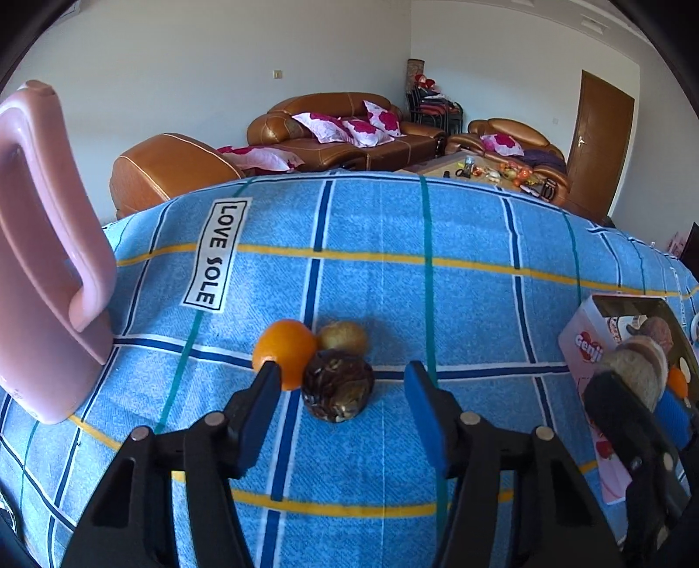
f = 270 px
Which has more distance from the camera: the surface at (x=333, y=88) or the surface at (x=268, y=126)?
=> The surface at (x=333, y=88)
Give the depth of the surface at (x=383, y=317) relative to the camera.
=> About 17.3cm
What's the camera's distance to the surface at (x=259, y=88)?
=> About 172.8cm
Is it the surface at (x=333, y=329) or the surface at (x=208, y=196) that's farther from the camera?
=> The surface at (x=208, y=196)
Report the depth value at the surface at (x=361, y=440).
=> About 12.4cm
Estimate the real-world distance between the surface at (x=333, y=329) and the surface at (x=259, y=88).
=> About 254.6cm
